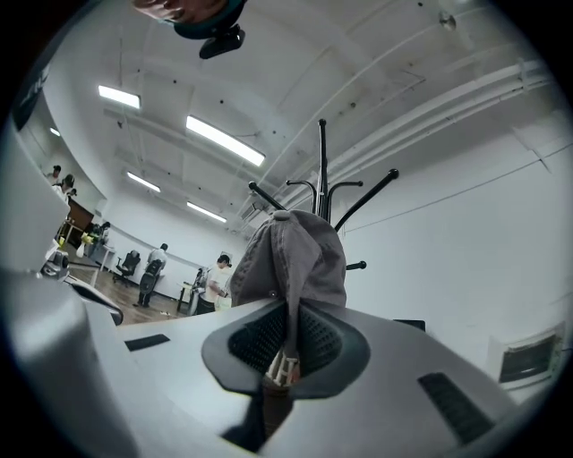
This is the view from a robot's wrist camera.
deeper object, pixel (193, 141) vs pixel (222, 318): Pixel (193, 141)
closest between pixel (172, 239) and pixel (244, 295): Pixel (244, 295)
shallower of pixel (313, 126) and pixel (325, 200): Pixel (325, 200)
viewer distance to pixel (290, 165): 3.06 m
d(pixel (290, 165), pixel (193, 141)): 2.47 m
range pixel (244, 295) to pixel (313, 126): 2.99 m
